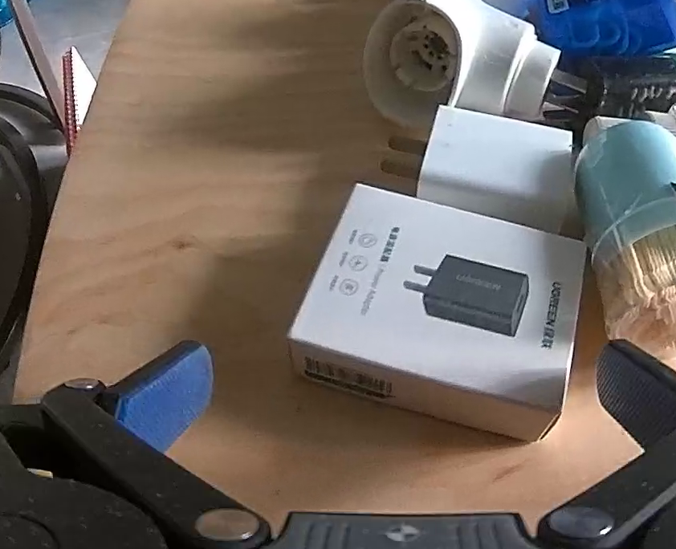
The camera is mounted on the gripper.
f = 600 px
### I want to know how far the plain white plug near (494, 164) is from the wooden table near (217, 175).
0.103m

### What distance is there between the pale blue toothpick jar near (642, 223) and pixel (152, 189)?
0.171m

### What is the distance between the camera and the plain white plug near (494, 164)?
0.187m

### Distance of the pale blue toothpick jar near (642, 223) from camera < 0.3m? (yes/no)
yes

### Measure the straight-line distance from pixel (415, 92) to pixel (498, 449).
0.131m

